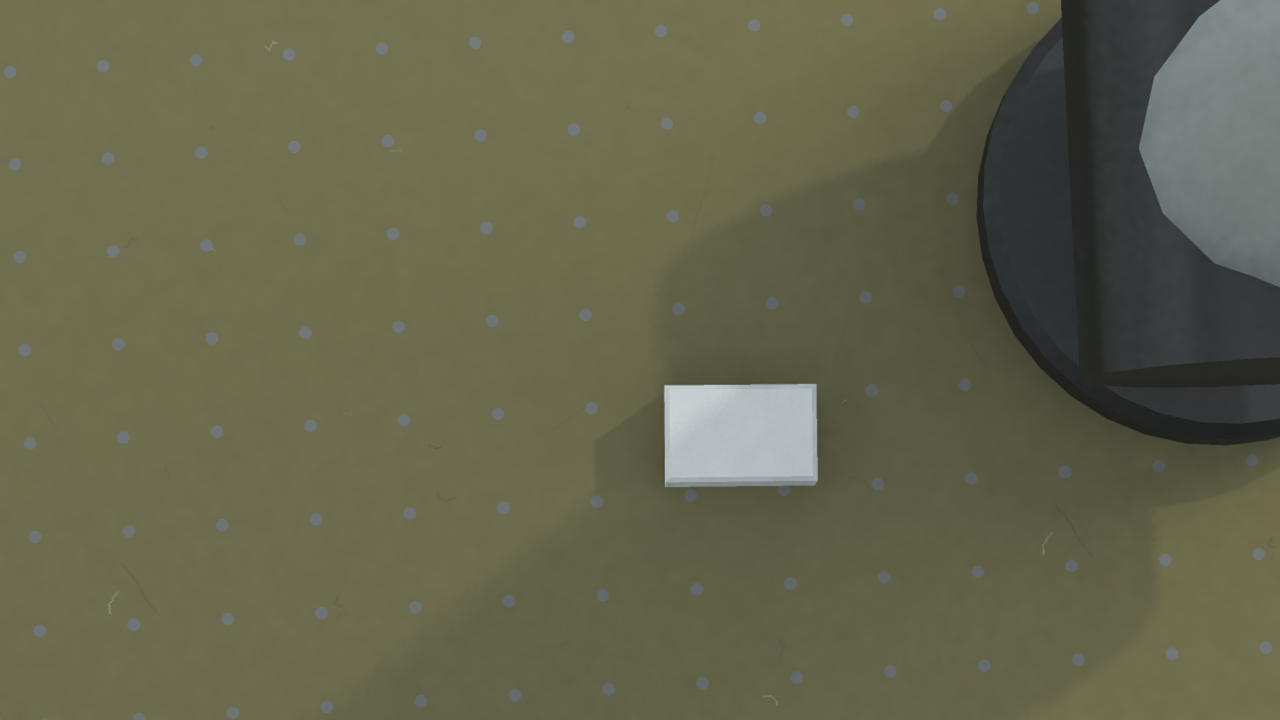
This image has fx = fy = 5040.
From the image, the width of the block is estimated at 0.03 meters.
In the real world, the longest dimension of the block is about 0.04 meters.
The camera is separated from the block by 1.37 meters.
